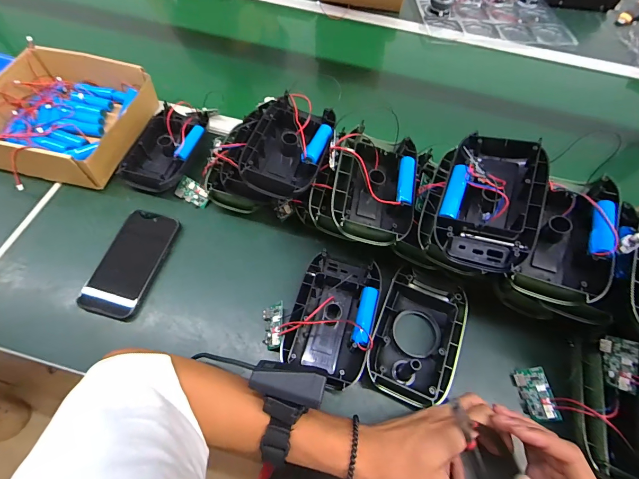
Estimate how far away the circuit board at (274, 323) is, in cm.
40.5
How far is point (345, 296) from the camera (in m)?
0.384
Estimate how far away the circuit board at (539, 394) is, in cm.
38.2
